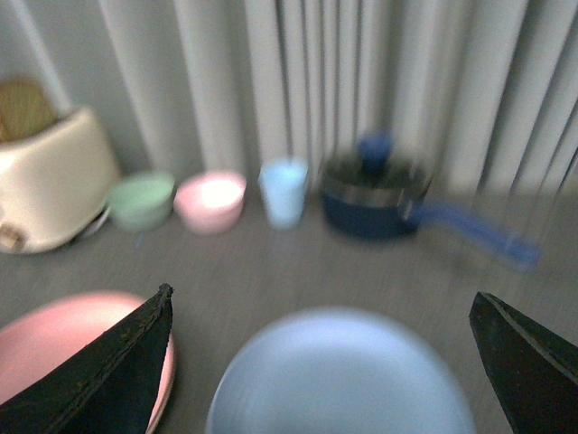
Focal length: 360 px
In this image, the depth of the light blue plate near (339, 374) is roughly 357 mm.
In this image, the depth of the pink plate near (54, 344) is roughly 396 mm.
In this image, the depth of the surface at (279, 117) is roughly 613 mm.
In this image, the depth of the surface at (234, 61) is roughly 596 mm.
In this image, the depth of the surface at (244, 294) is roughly 460 mm.
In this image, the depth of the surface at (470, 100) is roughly 592 mm.
